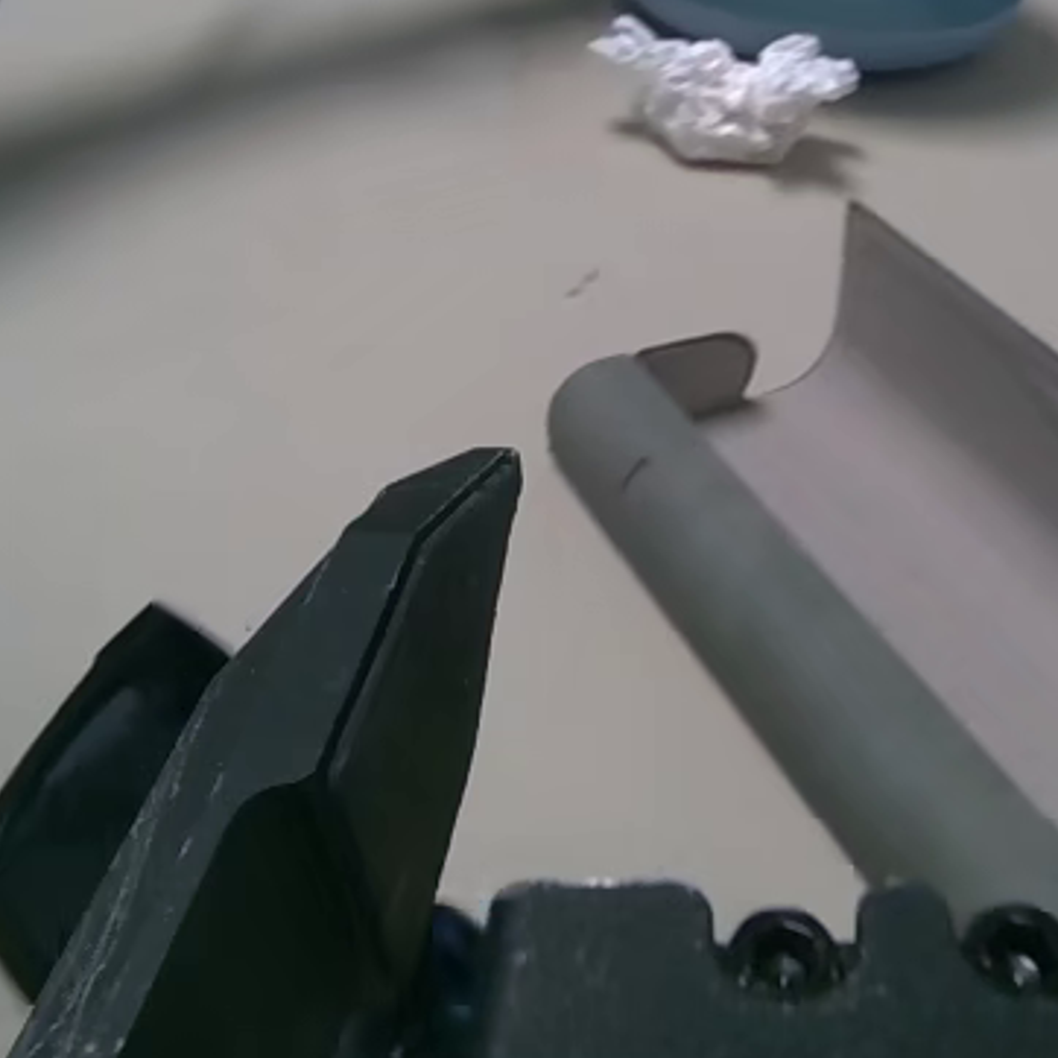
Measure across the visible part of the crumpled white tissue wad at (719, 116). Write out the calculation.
Physical size: about 4.0 cm
Endpoints: (715, 161), (726, 45)
Size in pixels = sqrt((726 - 715)^2 + (161 - 45)^2) = 117 px
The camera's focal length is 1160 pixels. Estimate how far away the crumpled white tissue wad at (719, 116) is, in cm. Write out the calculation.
Distance from the camera = focal length * physical size / size in pixels = 1160 * 4.0 / 117 = 39.7 cm
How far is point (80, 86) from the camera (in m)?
0.395
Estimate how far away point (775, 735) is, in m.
0.217
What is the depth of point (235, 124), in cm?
38.6
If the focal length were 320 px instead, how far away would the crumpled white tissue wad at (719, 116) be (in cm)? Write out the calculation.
Distance from the camera = focal length * physical size / size in pixels = 320 * 4.0 / 117 = 10.9 cm
